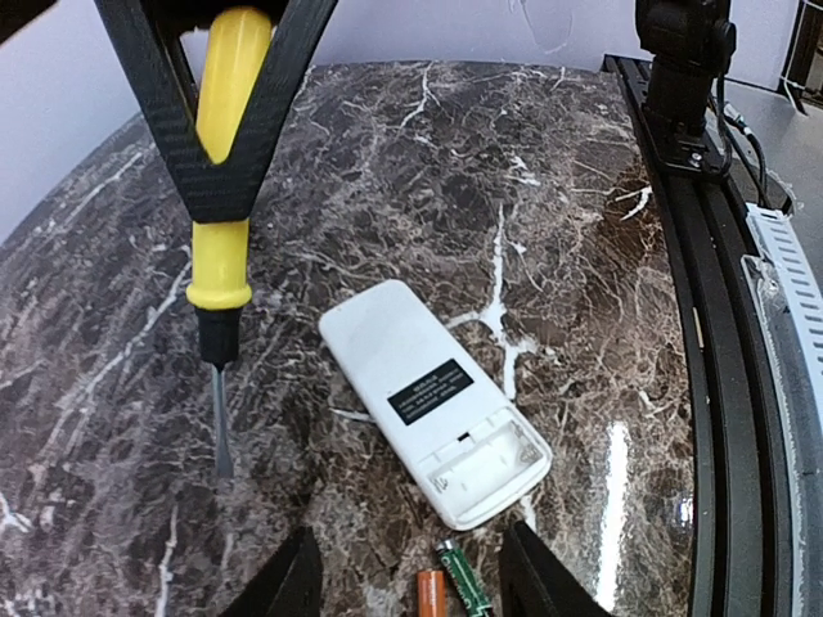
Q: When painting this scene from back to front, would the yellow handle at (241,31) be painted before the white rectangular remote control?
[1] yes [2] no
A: [2]
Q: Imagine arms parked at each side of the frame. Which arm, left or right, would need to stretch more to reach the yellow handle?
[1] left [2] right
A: [2]
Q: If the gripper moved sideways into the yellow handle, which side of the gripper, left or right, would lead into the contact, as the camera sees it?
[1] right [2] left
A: [2]
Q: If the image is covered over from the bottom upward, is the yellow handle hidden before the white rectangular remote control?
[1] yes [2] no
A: [2]
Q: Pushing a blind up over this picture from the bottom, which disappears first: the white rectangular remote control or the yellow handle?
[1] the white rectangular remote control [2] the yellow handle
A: [1]
